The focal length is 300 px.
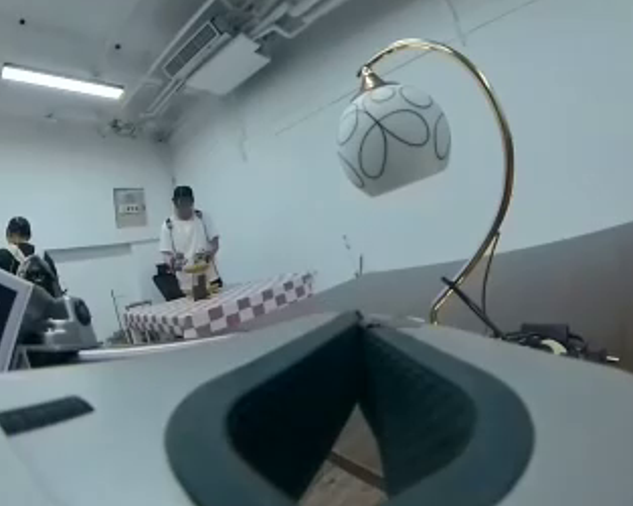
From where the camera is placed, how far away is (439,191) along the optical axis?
196.5 centimetres

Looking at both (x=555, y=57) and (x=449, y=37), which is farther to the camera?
(x=449, y=37)

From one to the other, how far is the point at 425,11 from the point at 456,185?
1.35m

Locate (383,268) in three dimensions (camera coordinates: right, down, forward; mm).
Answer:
(516, 128, 2387)

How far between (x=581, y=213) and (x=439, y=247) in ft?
3.17

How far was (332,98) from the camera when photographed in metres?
2.33

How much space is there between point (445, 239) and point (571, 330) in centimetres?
183.1

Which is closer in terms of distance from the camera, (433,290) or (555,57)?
(433,290)

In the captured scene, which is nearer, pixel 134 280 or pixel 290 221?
pixel 290 221

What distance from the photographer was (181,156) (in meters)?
3.95

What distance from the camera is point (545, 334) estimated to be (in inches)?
10.76

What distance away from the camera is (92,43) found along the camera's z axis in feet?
7.17

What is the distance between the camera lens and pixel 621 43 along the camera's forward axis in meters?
0.97

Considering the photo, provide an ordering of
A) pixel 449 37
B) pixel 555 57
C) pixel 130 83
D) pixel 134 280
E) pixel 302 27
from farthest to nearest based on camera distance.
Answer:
pixel 134 280
pixel 130 83
pixel 302 27
pixel 449 37
pixel 555 57

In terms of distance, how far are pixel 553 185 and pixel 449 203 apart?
2.267ft

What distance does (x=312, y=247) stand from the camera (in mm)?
2781

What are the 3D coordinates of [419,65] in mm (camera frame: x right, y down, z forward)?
(733, -1326, 1816)

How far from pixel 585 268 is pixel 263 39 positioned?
2763 millimetres

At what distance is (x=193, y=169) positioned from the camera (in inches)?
149.36

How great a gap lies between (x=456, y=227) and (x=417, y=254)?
351 millimetres

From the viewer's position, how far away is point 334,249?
2633 millimetres

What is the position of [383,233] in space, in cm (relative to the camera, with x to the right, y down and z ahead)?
(50.9, -13.7, 231.4)

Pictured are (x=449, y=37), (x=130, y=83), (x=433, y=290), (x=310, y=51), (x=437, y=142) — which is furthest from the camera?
(x=130, y=83)
